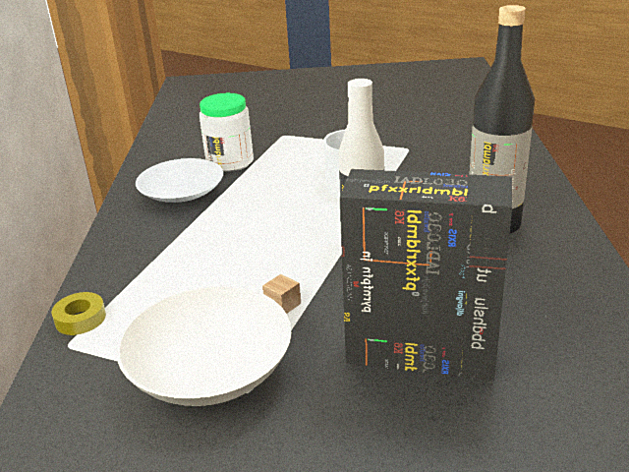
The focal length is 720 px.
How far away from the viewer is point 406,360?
0.775 metres

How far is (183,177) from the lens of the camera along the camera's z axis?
1207mm

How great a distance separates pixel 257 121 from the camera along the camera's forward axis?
1415mm

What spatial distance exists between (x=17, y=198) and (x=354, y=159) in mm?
801

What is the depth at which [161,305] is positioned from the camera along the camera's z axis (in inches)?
32.74

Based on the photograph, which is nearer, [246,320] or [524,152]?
[246,320]

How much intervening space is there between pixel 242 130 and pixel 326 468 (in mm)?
666

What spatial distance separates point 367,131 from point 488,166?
0.579ft

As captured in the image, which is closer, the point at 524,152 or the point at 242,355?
the point at 242,355

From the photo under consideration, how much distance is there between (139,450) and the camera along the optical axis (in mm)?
703

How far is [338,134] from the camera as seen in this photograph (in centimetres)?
114.6

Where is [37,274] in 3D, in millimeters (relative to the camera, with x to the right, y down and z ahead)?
(-578, 81, 1482)

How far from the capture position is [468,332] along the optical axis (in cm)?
73.8

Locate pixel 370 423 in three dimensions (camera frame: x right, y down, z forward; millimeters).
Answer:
(55, 187, 720)

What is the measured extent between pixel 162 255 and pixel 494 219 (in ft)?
1.688

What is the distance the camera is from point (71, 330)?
86.0 centimetres

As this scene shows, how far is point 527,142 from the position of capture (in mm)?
948

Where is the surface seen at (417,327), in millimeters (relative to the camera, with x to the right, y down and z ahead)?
(106, 95, 749)

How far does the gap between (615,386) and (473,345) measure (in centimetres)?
15.1

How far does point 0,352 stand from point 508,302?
922mm
